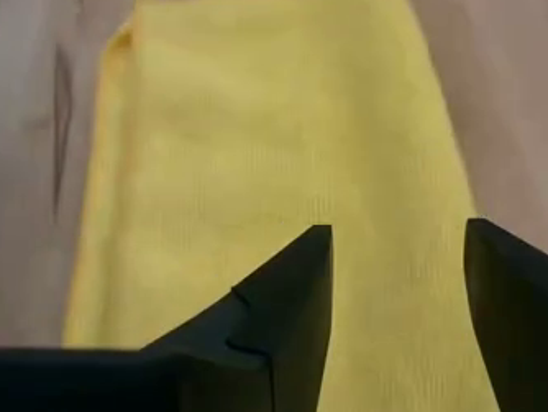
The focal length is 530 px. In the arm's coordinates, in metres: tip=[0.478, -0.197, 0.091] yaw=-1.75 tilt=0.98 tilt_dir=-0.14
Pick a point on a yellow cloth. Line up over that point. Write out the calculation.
Yellow cloth: pixel (274, 128)
Spot straight below the gripper: (400, 365)
Gap right in the image: about -0.051 m
Gap up in the image: about 0.100 m
Image right, in the arm's axes = (cos(yaw), sin(yaw)) = (cos(-1.75), sin(-1.75)) = (-0.178, -0.984)
Image up, in the arm's axes = (-sin(yaw), cos(yaw)) = (0.984, -0.178)
Move = gap right * image right + gap up * image up = -0.051 * (-0.178, -0.984) + 0.100 * (0.984, -0.178) = (0.107, 0.032) m
Target = tip + move = (0.478, -0.197) + (0.107, 0.032) = (0.585, -0.165) m
Length of the move = sqrt(0.107^2 + 0.032^2) = 0.112 m
Lined up to begin with (within 0.02 m)? 0.112 >= 0.02, so no
